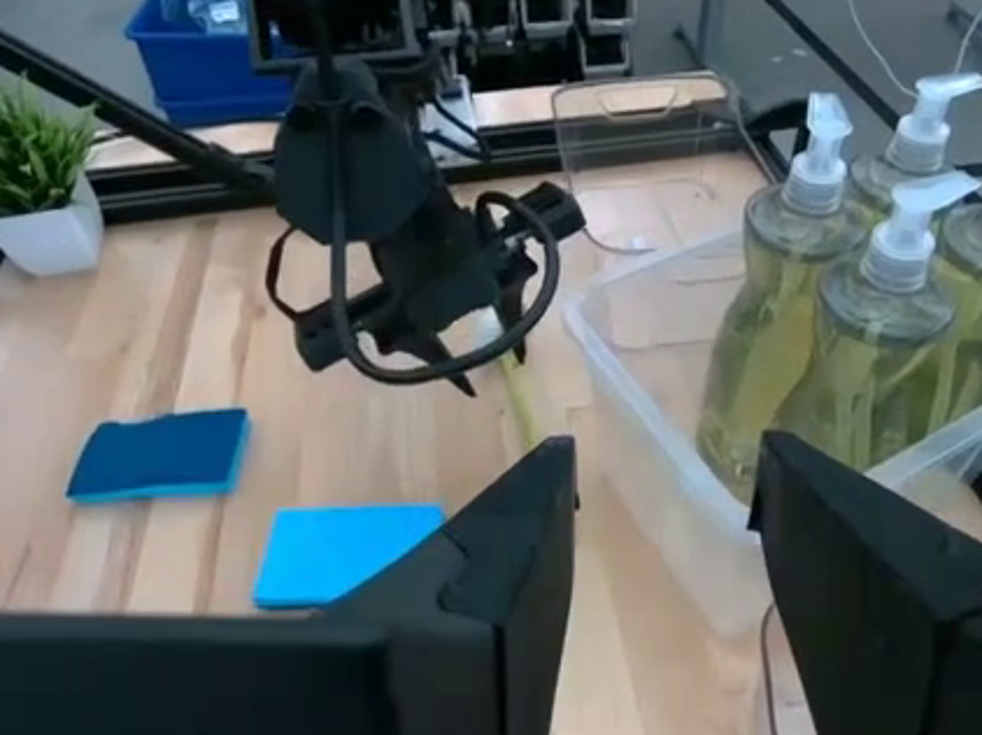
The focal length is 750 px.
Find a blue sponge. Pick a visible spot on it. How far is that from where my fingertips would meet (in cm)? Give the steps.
Where the fingertips would meet: pixel (660, 461), depth: about 10.9 cm
Blue sponge: pixel (168, 457), depth: about 50.6 cm
Forward = object depth - fingertip depth = 50.6 - 10.9 = 39.7 cm
Right of the fingertips: about -29.5 cm
Down from the fingertips: about 6.6 cm
Distance = sqrt(forward^2 + right^2 + down^2) = sqrt(39.7^2 + (-29.5)^2 + 6.6^2) = 49.9 cm
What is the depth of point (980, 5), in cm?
328.2
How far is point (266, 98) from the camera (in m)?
2.201
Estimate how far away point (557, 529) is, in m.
0.081
